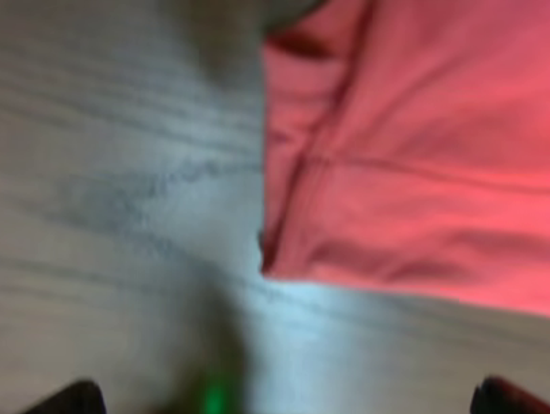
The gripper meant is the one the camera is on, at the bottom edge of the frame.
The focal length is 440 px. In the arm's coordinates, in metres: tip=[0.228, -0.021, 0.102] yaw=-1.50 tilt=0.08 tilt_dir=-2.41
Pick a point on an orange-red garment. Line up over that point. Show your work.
Orange-red garment: pixel (492, 164)
Spot straight below the gripper: (274, 198)
Offset right in the picture ≈ 0.088 m
Offset up in the picture ≈ 0.017 m
Picture right, in the arm's axes = (cos(yaw), sin(yaw)) = (cos(-1.50), sin(-1.50)) = (0.071, -0.997)
Picture up, in the arm's axes = (-sin(yaw), cos(yaw)) = (0.997, 0.071)
Move = offset right × picture right + offset up × picture up = 0.088 × (0.071, -0.997) + 0.017 × (0.997, 0.071) = (0.023, -0.087) m
Target = tip + move = (0.228, -0.021) + (0.023, -0.087) = (0.251, -0.108) m
Length of the move = √(0.023² + (-0.087)²) = 0.090 m
Already lined up (within 0.02 m)? 0.090 ≥ 0.02, so no
